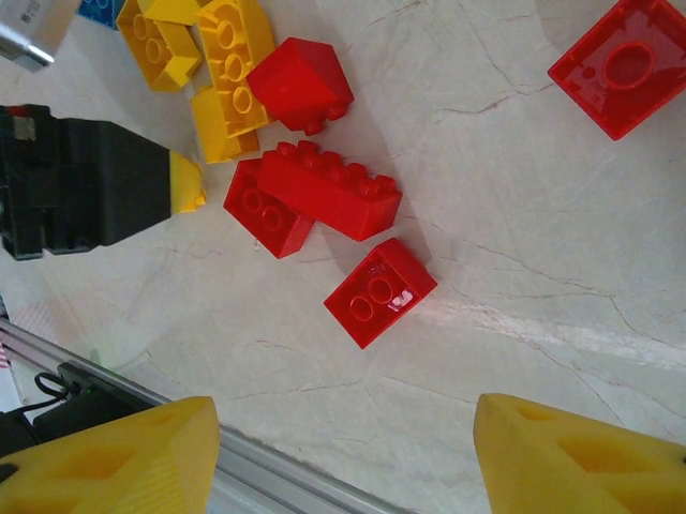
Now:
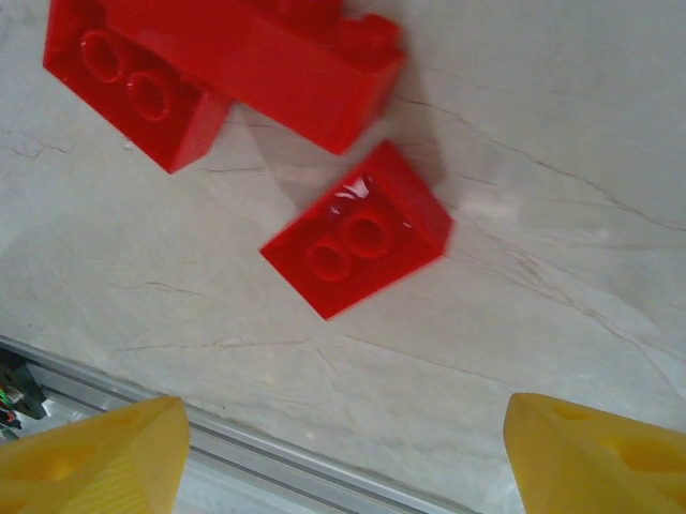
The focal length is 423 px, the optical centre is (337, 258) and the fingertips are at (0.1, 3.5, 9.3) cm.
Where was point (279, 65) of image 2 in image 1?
[331, 201]
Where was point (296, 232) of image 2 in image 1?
[344, 290]
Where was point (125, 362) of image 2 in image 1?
[233, 409]
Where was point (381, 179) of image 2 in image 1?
[386, 256]
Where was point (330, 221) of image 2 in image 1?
[362, 282]
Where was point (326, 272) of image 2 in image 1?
[361, 315]
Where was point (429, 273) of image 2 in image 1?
[429, 322]
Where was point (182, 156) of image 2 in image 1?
[286, 250]
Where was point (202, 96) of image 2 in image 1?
[297, 217]
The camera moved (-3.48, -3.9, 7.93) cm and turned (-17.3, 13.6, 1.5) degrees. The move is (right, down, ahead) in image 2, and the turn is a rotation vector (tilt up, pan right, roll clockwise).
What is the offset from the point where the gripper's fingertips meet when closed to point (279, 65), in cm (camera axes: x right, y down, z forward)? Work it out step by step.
Match in image 1: (331, 201)
Lens distortion: small
Without the rotation = (331, 201) rotated by (17.3, -13.6, -1.5) degrees = (218, 57)
Parallax in x = 218 - 279 = -61 px
Pixels from centre = 218 - 337 = -119 px
Depth = (focal length * move right - pixels from centre * move ahead) / parallax = (423 * (-3.48) - (-119) * 7.93) / (-61) = (-1472.04 - (-943.67)) / (-61) = -528.37 / (-61) = 8.7 cm
Right of the camera = (x - centre x) * depth / focal length = (279 - 337) * 8.7 / 423 = -1.2 cm
Down from the camera = (y - centre y) * depth / focal length = (65 - 258) * 8.7 / 423 = -4.0 cm
From the fingertips = (right, down, depth) - fingertips = (-1.2, -4.0, 8.7) - (0.1, 3.5, 9.3) = (-1.3, -7.5, -0.6) cm
Between the fingers? no
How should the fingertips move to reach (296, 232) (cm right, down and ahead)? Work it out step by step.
Match in image 1: (344, 290)
Lens distortion: small
Without the rotation = (344, 290) rotated by (17.3, -13.6, -1.5) degrees = (239, 160)
Parallax in y = 160 - 232 = -72 px
Pixels from centre = 160 - 258 = -98 px
Depth = (focal length * move down - pixels from centre * move ahead) / parallax = (423 * (-3.9) - (-98) * 7.93) / (-72) = (-1649.7 - (-777.14)) / (-72) = -872.56 / (-72) = 12.1 cm
Right of the camera = (x - centre x) * depth / focal length = (296 - 337) * 12.1 / 423 = -1.2 cm
Down from the camera = (y - centre y) * depth / focal length = (232 - 258) * 12.1 / 423 = -0.7 cm
From the fingertips = (right, down, depth) - fingertips = (-1.2, -0.7, 12.1) - (0.1, 3.5, 9.3) = (-1.3, -4.2, 2.8) cm
Between the fingers? no
